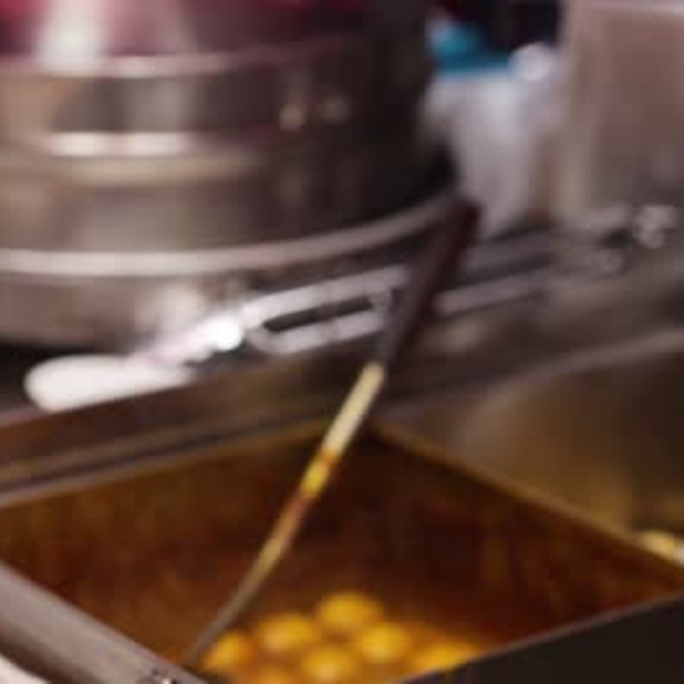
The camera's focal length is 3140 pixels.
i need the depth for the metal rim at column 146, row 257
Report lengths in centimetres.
151.6cm.
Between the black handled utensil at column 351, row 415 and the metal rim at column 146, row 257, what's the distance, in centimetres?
14.7cm.
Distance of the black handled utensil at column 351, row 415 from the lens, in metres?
1.427m.
